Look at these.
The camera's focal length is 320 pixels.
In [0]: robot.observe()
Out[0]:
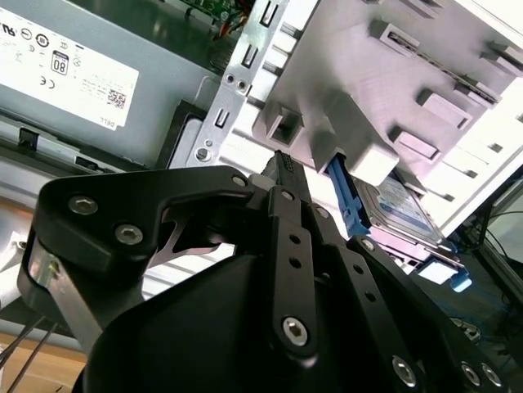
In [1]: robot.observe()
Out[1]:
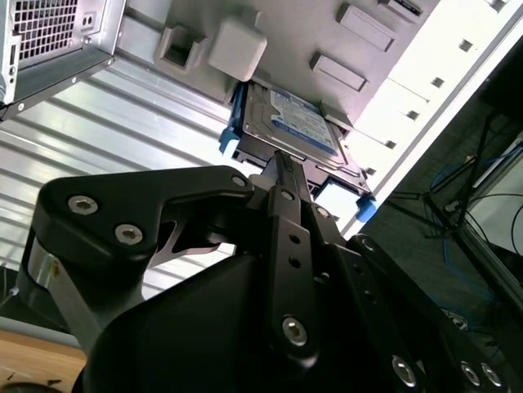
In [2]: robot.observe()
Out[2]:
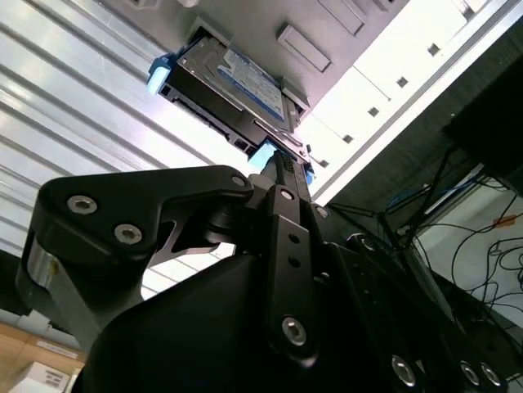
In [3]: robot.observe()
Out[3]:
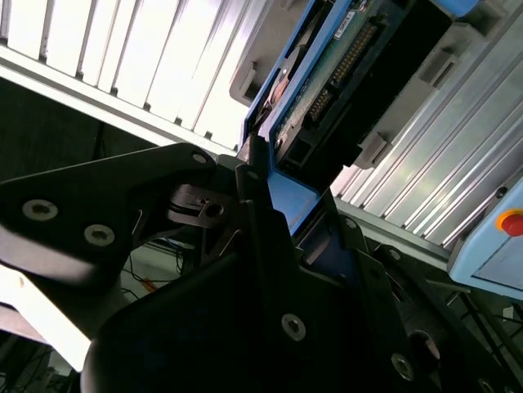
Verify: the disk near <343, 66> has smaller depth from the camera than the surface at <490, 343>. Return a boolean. true
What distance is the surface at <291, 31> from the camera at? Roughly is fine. 336 mm or so.
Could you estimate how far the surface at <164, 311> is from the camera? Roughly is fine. Roughly 63 mm from the viewpoint.
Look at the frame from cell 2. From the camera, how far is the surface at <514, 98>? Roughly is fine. Close to 1019 mm.
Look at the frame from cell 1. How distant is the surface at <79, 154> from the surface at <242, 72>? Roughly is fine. approx 280 mm
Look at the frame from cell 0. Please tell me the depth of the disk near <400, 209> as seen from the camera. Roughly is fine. Its depth is about 298 mm.
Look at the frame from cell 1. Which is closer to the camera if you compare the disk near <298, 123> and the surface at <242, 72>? Should be the surface at <242, 72>.
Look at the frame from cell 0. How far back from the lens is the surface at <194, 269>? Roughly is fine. It's about 482 mm away.
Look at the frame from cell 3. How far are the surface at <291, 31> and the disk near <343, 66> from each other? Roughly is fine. The distance is about 253 mm.
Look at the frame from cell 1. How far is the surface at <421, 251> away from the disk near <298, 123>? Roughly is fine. About 1515 mm.
